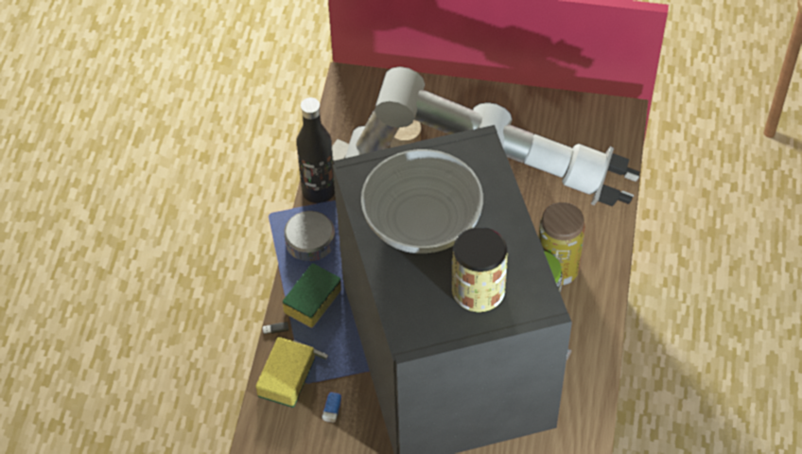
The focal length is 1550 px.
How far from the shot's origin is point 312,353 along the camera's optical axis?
2.474 m

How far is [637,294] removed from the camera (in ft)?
11.302

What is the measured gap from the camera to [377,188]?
226.7cm

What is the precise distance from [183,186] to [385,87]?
1.284 meters

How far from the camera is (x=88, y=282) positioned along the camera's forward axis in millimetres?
3487

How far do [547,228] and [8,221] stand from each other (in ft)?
5.241

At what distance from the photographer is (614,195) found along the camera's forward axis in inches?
98.08

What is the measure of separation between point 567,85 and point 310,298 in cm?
69.9

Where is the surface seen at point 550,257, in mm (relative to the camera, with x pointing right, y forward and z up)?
(240, 2485, -49)

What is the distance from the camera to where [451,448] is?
7.822 ft

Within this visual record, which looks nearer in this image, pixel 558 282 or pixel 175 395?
pixel 558 282

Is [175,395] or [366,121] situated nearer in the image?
[366,121]

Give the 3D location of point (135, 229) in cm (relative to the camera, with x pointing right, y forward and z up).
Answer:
(-61.0, 356.8, -0.5)

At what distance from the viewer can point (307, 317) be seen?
98.98 inches

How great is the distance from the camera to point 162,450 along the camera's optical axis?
3243mm

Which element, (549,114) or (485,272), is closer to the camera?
(485,272)

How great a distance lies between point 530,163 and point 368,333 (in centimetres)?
39.1
